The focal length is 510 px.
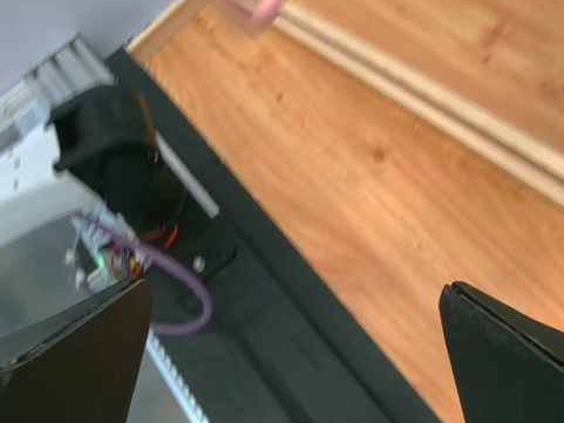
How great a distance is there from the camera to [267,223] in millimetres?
482

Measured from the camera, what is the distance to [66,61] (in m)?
0.663

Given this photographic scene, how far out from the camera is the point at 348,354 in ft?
1.335

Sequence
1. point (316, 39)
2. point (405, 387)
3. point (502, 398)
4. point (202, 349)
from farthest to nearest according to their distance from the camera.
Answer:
point (316, 39), point (202, 349), point (405, 387), point (502, 398)

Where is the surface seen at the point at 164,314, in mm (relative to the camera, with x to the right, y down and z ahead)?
(-107, 95, 463)

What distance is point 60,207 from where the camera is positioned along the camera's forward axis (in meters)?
0.414

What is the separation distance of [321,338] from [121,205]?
0.201m

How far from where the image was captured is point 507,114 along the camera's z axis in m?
0.460

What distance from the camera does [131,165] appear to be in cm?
39.8

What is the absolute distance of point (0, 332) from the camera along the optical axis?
50.9 cm

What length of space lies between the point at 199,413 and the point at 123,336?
0.318 metres

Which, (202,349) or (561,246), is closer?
(561,246)

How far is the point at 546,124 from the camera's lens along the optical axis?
0.444 m

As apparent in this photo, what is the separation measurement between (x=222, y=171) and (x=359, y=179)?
143mm

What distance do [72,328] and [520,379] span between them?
9.0 cm

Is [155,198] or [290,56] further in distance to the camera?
[290,56]

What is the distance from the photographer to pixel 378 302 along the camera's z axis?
418 mm

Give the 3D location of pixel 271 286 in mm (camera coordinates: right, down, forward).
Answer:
(-9, 67, 448)

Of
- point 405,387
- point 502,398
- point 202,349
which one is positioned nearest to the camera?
point 502,398

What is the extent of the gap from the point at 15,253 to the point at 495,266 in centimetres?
48.2

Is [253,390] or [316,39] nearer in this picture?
[253,390]

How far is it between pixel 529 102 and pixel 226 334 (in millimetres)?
344

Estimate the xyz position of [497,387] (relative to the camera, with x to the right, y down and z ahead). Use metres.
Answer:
(0.046, 0.038, 0.105)
